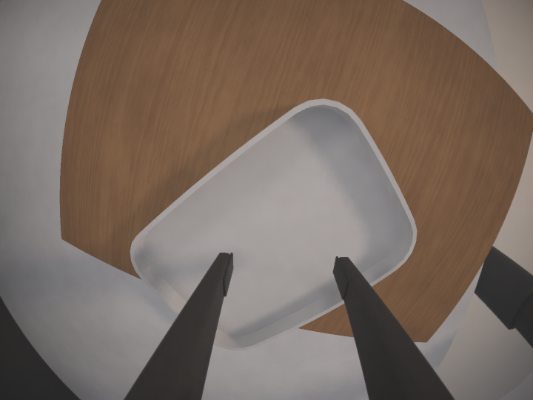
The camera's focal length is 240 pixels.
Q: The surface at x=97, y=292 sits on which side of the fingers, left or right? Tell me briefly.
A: Left.
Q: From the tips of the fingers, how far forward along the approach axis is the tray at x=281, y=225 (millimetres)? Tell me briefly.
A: About 34 mm, forward only.
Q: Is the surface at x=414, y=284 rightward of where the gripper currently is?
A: Yes.
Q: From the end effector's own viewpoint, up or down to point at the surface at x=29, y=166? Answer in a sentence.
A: Go up.
